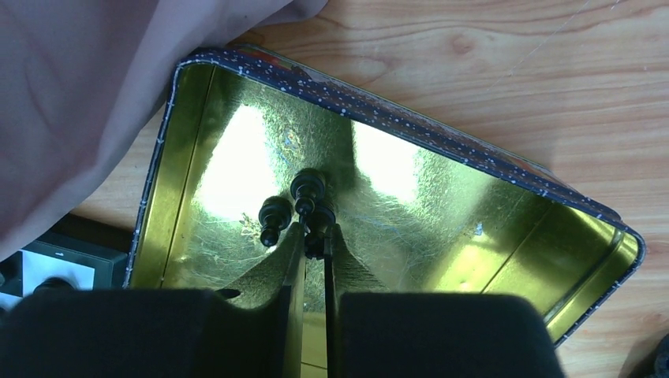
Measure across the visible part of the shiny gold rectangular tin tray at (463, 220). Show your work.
Physical size ≈ 15.4 cm
Edges: (152, 161), (624, 224)
Size in pixels = √((624 − 152)² + (224 − 161)²) = 476 px
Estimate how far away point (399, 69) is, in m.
0.141
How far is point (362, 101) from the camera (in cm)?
10.6
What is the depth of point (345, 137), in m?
0.150
